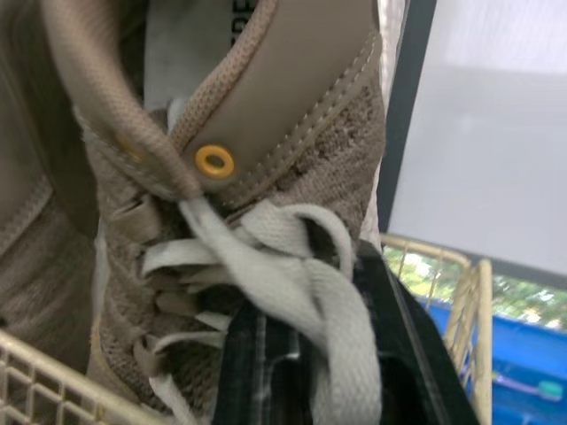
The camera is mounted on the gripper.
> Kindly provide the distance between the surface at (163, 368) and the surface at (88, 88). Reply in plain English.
~2.7 inches
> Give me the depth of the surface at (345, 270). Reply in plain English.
About 2.7 inches from the camera.
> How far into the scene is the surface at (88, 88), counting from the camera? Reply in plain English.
About 2.5 inches.
